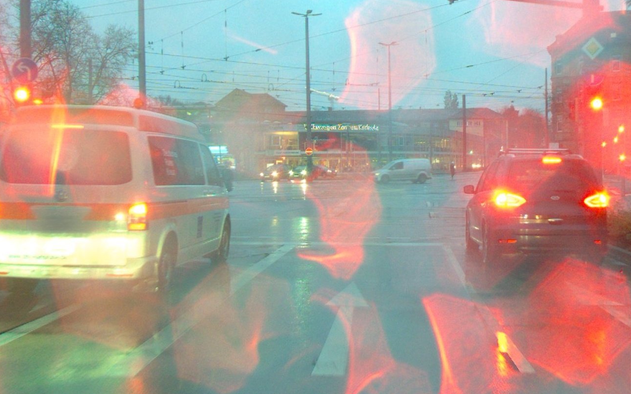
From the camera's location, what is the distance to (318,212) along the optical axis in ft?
222

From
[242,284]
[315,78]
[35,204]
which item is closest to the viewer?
[35,204]

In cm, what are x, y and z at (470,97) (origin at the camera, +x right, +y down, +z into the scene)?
(399, -246, 2023)

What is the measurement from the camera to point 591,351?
449 inches

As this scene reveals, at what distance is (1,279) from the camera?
8.63 meters

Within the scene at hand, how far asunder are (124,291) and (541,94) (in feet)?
46.0

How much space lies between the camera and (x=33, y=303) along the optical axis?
854 centimetres

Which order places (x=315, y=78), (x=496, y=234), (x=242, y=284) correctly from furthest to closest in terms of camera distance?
(x=315, y=78) → (x=496, y=234) → (x=242, y=284)

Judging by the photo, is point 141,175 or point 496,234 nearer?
point 141,175

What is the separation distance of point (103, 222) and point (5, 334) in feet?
4.72

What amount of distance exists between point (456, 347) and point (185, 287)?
185 inches

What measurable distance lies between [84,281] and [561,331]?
6.71 metres

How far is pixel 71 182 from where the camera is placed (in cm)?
866

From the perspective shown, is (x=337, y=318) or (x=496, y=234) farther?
(x=496, y=234)

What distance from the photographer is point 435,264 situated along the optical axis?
39.0 ft

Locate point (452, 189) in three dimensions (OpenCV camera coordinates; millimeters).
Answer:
(2073, -113, 11887)

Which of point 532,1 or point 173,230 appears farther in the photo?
point 532,1

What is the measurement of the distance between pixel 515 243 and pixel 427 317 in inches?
159

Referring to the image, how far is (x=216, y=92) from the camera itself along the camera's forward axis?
19.9m

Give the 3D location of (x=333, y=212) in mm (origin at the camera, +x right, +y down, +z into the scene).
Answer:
(1537, 1227, 67711)

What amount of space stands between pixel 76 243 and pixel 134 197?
75cm

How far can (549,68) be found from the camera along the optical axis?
19629 millimetres

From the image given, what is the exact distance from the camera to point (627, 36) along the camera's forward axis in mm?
18963
